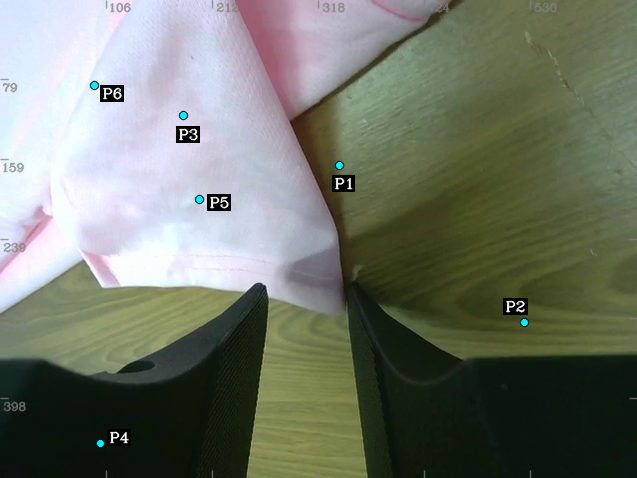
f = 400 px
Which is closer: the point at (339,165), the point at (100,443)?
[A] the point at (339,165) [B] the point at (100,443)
[B] the point at (100,443)

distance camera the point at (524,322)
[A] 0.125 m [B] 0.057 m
[A] 0.125 m

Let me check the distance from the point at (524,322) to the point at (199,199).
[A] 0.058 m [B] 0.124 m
[B] 0.124 m

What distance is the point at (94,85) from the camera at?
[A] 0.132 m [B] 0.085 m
[A] 0.132 m

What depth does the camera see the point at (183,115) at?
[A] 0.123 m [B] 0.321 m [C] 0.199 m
[A] 0.123 m

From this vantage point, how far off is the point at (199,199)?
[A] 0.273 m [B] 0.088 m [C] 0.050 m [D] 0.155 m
[D] 0.155 m

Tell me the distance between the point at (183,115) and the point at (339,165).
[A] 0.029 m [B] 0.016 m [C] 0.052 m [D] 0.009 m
[C] 0.052 m

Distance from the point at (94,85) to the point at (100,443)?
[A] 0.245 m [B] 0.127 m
[B] 0.127 m

